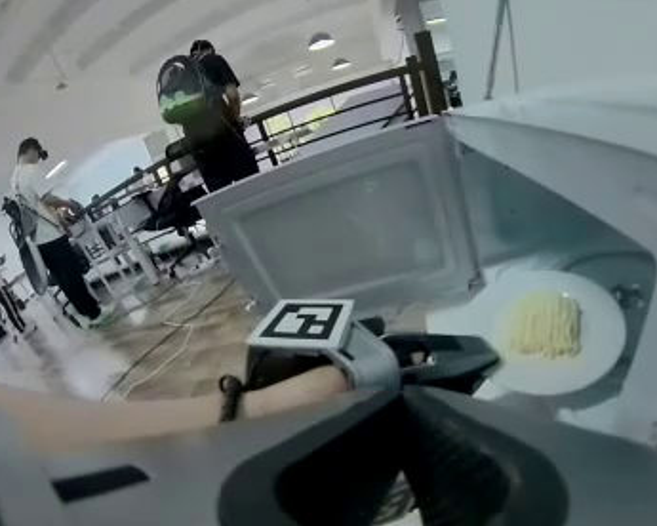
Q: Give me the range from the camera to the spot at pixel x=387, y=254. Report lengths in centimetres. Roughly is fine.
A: 38 cm
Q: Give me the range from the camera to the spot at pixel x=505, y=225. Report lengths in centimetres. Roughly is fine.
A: 31 cm
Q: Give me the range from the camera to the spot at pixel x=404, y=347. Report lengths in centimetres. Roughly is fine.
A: 21 cm
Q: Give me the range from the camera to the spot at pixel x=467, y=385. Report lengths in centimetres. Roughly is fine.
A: 20 cm
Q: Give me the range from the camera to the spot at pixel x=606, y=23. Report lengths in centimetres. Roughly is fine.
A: 23 cm
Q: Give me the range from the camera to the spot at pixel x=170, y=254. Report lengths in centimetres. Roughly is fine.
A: 288 cm
